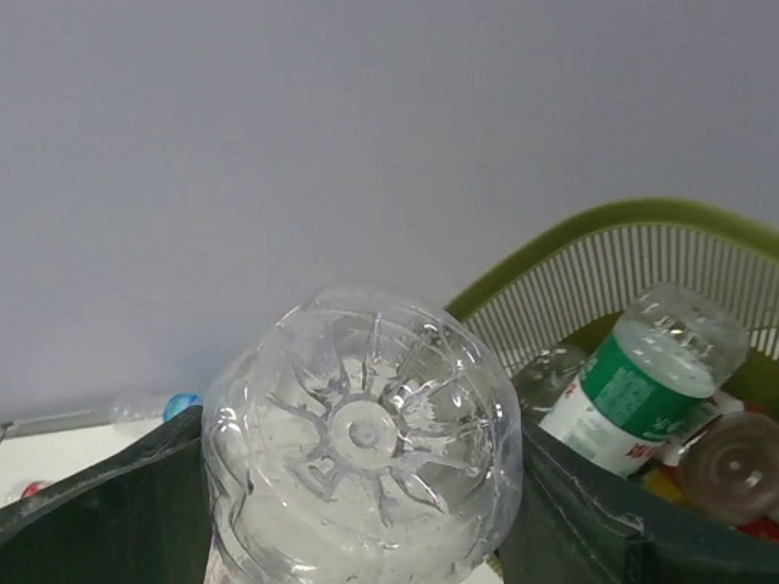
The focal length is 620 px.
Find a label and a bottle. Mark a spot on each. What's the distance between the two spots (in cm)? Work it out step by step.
Label: at (615, 417), depth ~ 35.1 cm
Bottle: at (674, 349), depth ~ 32.3 cm
Offset in the image plane ~ 4.3 cm
Depth offset = 35.1 - 32.3 = 2.8 cm
Total distance = sqrt(offset in the image plane**2 + depth offset**2) = sqrt(4.3**2 + 2.8**2) = 5.1 cm
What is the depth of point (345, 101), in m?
0.528
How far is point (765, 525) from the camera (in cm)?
37.4
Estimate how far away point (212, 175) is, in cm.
59.9
